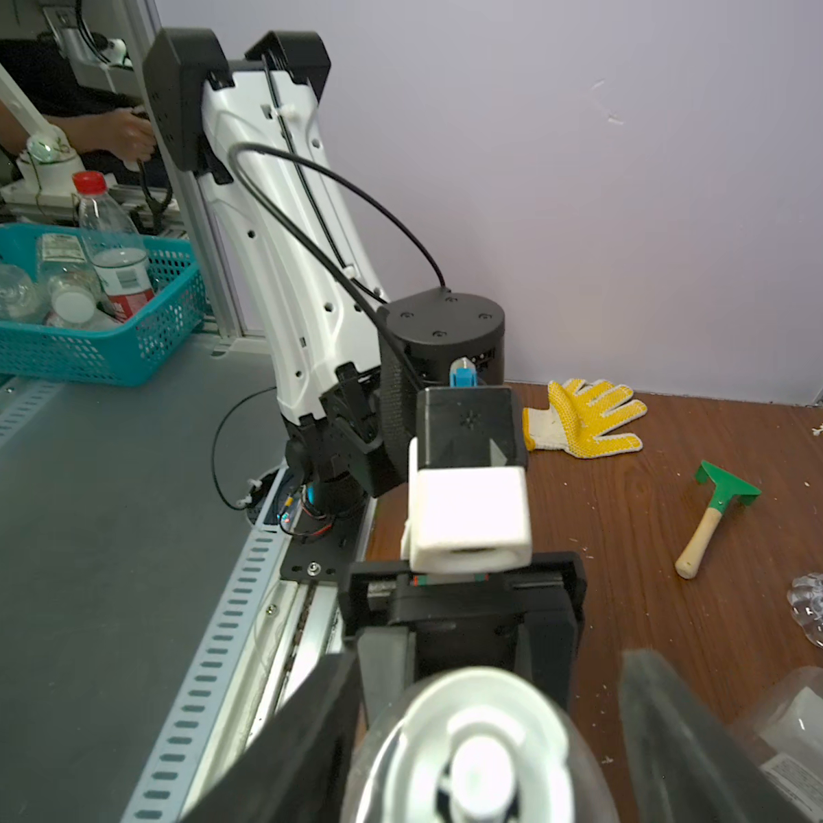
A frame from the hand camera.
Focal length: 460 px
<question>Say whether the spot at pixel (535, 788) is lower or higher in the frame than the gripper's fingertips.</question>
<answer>Lower.</answer>
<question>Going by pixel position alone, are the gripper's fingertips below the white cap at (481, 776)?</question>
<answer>No.</answer>
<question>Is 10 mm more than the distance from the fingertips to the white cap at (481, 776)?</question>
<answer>No.</answer>
